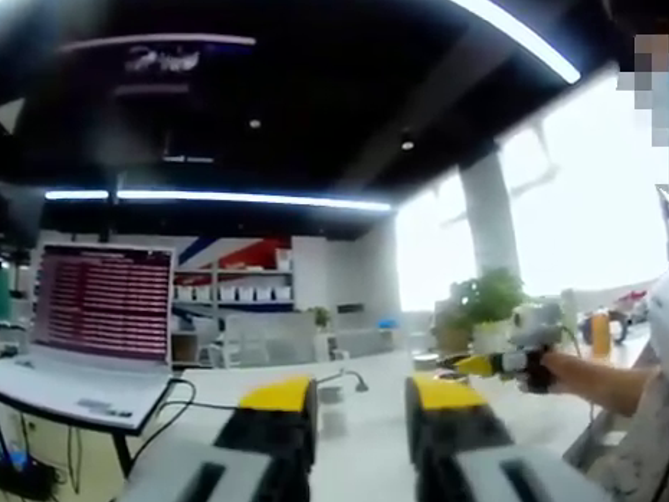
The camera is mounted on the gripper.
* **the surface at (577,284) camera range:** 193.7 centimeters.
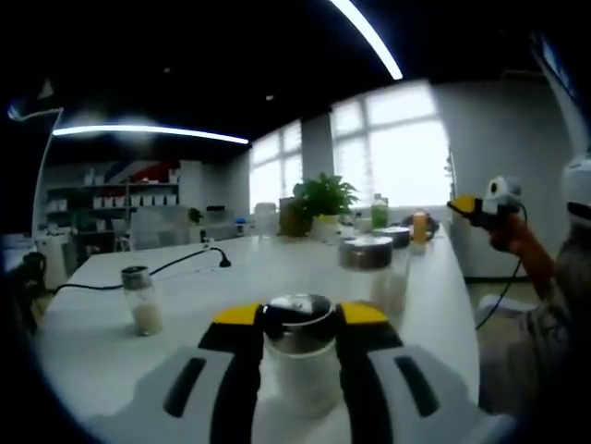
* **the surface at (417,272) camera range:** 38.4 centimeters.
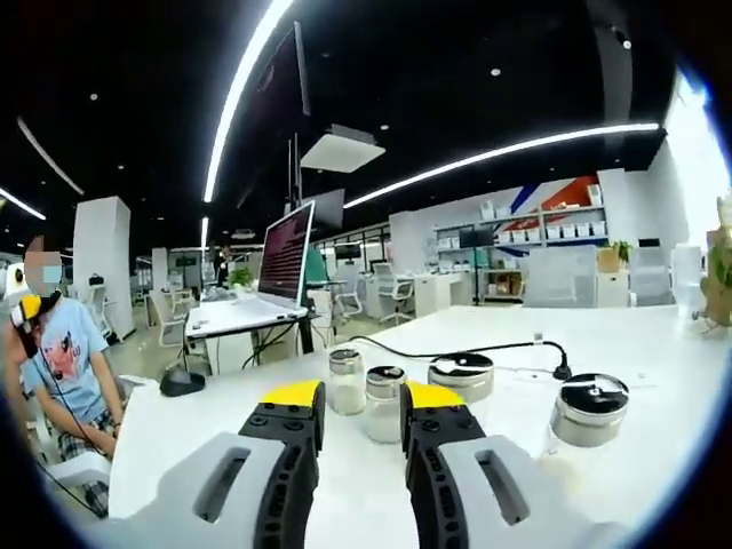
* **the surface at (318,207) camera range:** 188.2 centimeters.
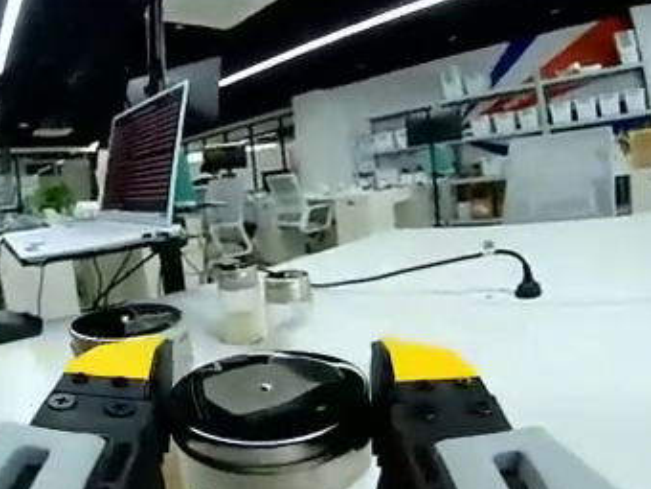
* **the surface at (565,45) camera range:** 397.8 centimeters.
